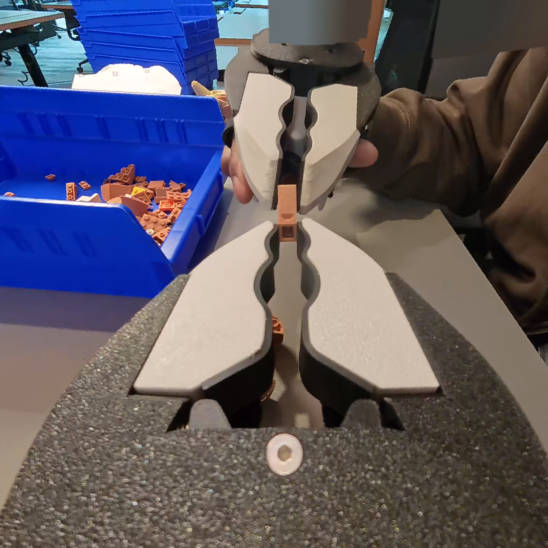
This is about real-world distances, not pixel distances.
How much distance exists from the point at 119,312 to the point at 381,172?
288mm

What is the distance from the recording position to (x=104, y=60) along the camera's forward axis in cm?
79.2

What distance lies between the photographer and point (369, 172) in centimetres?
32.0

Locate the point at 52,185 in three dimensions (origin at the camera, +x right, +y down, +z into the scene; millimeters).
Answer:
(-273, -112, 381)

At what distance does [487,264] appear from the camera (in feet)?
1.088

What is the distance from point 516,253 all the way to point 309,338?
0.295 meters

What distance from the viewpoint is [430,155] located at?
311mm

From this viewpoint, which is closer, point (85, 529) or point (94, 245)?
point (85, 529)

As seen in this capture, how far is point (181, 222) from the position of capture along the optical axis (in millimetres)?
253

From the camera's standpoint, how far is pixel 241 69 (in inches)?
6.73

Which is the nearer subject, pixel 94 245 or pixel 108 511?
pixel 108 511

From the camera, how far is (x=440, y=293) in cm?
26.4

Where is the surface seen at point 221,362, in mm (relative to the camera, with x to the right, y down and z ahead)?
(-12, 19, 71)

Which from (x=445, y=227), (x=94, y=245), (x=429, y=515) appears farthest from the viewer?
(x=445, y=227)

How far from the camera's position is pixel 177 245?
0.232m

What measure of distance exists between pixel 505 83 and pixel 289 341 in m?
0.336

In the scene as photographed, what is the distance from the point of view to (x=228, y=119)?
1.122 feet

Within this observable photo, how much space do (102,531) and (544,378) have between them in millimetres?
271

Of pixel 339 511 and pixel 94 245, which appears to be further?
pixel 94 245

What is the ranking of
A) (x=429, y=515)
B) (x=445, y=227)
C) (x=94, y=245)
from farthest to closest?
(x=445, y=227), (x=94, y=245), (x=429, y=515)

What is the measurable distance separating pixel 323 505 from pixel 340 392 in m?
0.026

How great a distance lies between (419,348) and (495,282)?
30.3 cm

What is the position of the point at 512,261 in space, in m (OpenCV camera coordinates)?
(0.231, -0.013, 0.284)
